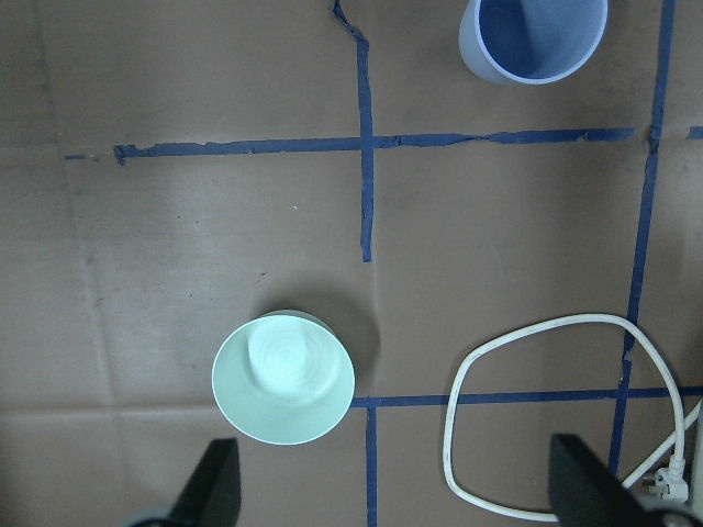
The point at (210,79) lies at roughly 40.2 cm from the camera.
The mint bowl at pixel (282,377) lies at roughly 47.0 cm from the camera.
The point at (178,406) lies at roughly 48.0 cm from the camera.
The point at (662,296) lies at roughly 45.3 cm from the camera.
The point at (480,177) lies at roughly 42.5 cm from the camera.
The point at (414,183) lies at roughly 42.6 cm from the camera.
